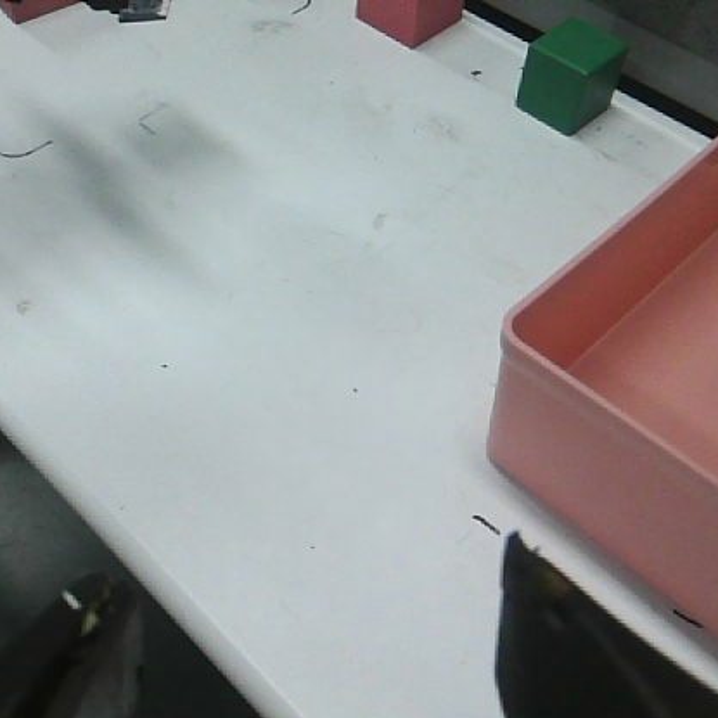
fingertip plane to the pink bin seen at (677,393)	34 cm
the pink bin seen at (677,393) left or right of hand	Right
